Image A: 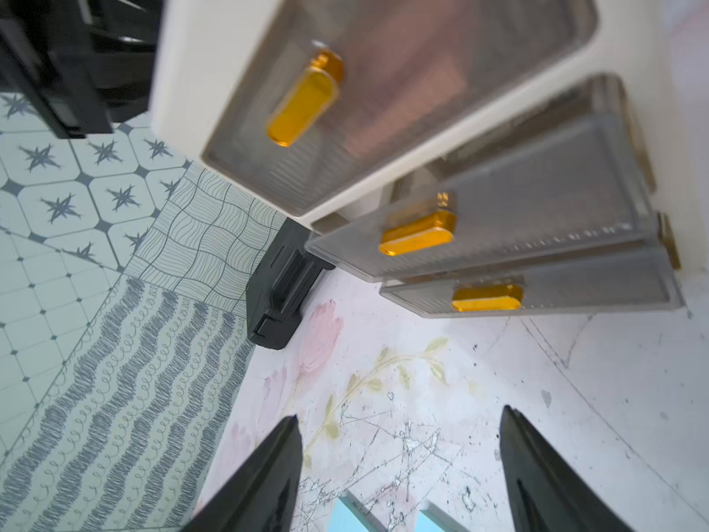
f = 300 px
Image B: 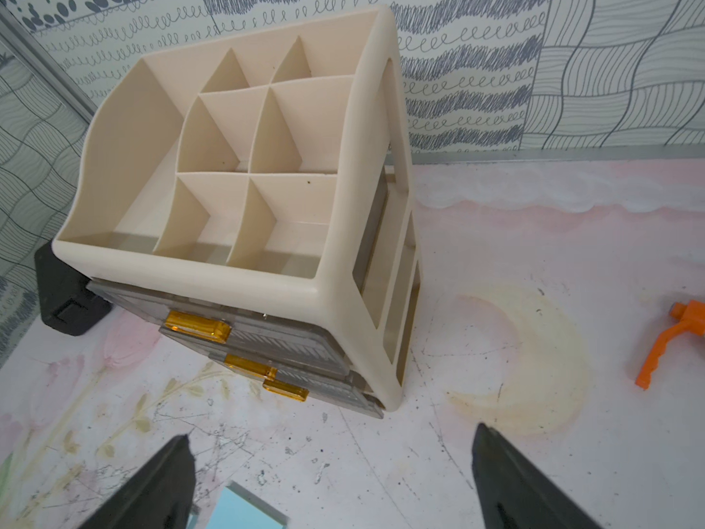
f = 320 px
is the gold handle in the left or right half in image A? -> right
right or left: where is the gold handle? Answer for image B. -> left
